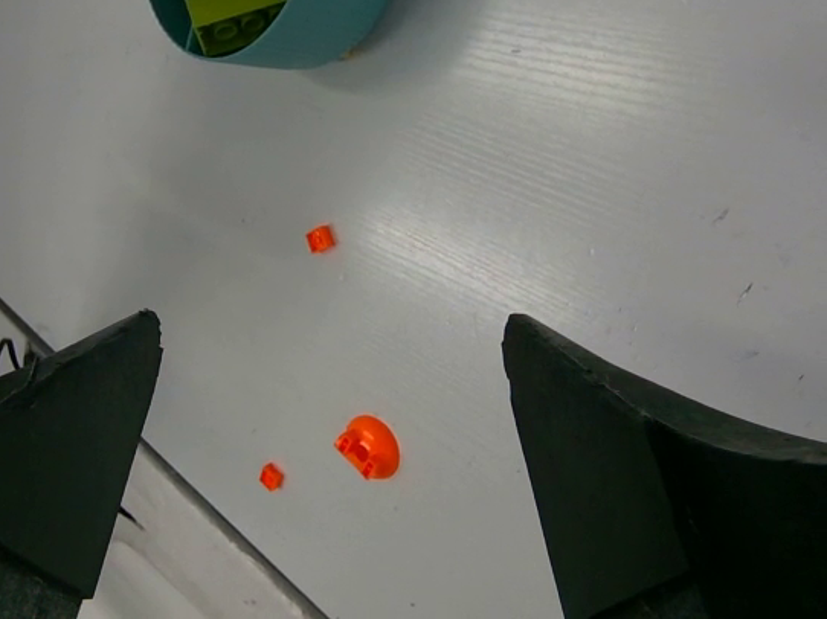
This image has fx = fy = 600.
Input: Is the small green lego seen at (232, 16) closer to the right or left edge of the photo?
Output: left
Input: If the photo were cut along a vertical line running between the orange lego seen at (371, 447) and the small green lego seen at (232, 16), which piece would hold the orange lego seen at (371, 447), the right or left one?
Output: right
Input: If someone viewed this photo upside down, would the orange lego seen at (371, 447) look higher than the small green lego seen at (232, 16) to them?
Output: yes
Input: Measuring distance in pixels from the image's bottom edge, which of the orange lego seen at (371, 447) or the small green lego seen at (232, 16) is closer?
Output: the orange lego
